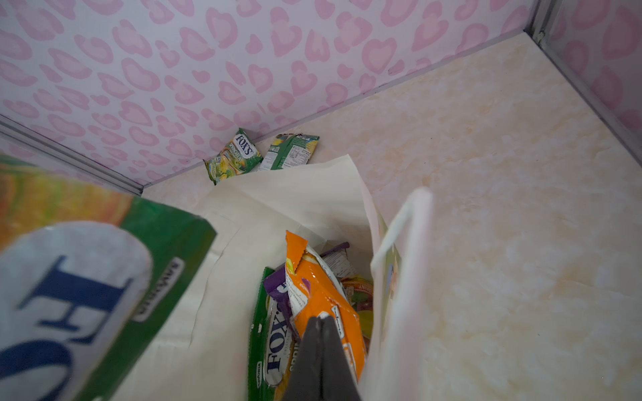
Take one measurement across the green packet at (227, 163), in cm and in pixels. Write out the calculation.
Actual span ≈ 14.7 cm
Opposite edges: (210, 179), (252, 143)
Apparent span = sqrt((252 - 210)^2 + (179 - 143)^2) = 55 px
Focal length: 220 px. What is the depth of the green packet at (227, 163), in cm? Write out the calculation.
Depth = focal length * actual span / apparent span = 220 * 14.7 / 55 = 58.8 cm
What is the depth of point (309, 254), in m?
0.219
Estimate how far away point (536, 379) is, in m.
0.249
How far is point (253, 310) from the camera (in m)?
0.264
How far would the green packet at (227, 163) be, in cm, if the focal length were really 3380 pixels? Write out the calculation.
Depth = focal length * actual span / apparent span = 3380 * 14.7 / 55 = 903.4 cm
